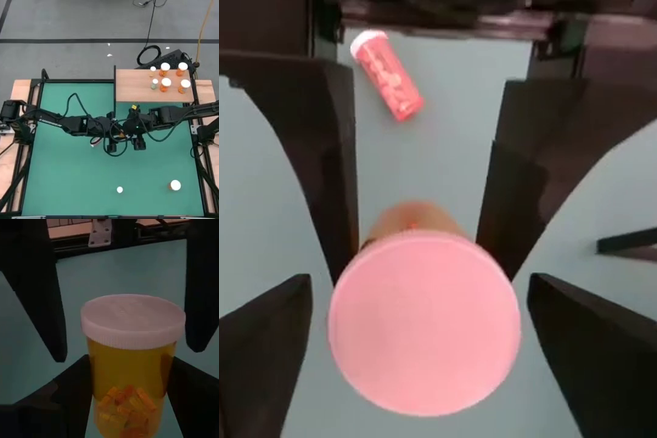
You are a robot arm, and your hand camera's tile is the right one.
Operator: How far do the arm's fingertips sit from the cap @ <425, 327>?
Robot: 0.9 in
